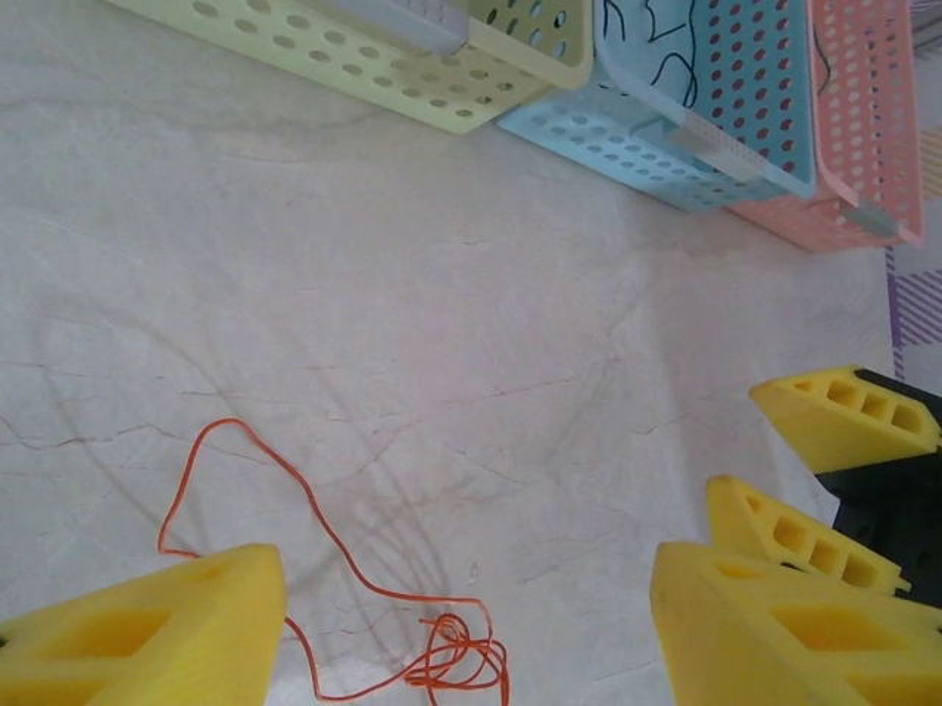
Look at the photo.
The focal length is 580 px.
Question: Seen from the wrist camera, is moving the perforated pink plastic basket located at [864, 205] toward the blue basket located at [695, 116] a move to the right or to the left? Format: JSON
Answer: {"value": "left"}

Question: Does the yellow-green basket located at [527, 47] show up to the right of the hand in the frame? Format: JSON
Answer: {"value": true}

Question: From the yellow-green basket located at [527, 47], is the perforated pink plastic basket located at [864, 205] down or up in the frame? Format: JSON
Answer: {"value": "down"}

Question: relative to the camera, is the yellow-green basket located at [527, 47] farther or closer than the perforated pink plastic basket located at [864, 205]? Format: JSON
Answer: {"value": "closer"}

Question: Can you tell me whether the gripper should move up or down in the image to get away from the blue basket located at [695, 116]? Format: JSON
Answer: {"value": "down"}

